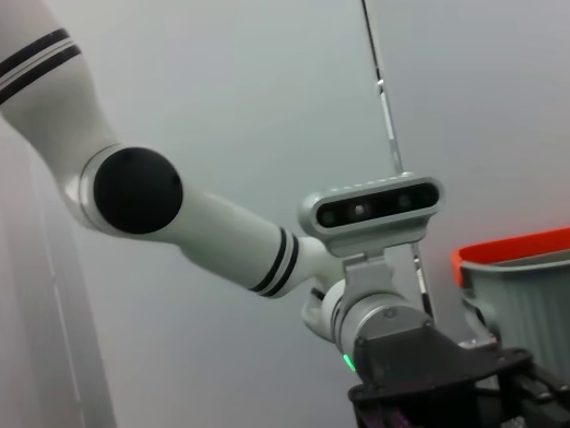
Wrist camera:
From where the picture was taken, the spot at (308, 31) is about 0.708m away.
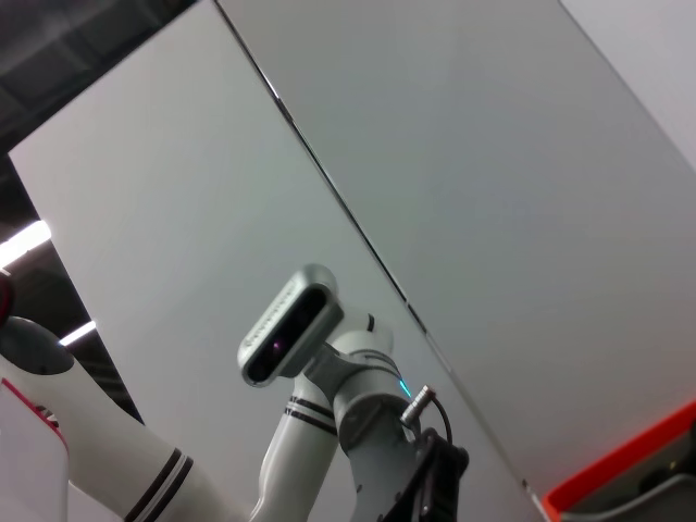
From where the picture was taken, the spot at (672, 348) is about 0.781m away.
